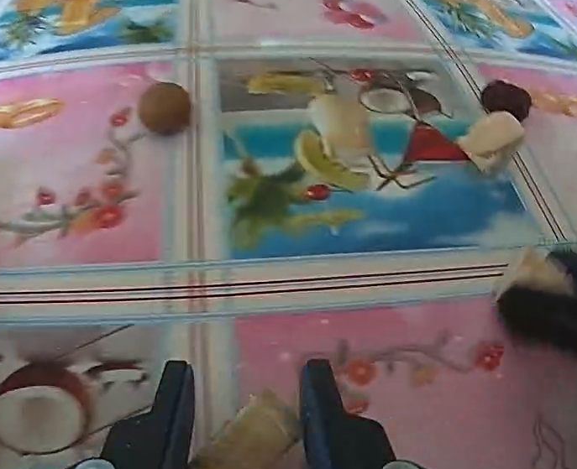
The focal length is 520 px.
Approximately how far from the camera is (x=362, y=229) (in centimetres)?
18.3

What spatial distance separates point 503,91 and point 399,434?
17.3cm

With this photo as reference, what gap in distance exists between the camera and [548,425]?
0.451 ft

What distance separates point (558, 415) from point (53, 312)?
0.163 metres

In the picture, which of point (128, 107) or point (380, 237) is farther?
point (128, 107)

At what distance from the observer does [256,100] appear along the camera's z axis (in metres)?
0.229

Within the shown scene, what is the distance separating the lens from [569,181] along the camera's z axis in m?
0.214

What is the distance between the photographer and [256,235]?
0.178 metres

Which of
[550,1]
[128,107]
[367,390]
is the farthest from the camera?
[550,1]

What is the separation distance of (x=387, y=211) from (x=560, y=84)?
17.3 centimetres

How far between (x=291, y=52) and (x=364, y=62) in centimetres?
3.8

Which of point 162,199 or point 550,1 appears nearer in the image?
point 162,199

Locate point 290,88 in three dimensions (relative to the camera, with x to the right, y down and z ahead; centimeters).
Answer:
(0.1, -6.9, 23.7)

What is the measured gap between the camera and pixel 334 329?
6.13 inches

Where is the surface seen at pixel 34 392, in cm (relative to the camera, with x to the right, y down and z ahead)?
(-7.3, 4.6, 13.1)

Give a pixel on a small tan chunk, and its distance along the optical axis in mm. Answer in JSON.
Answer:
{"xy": [251, 446], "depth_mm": 104}

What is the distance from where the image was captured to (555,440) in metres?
0.134

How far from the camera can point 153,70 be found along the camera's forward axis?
24.0cm
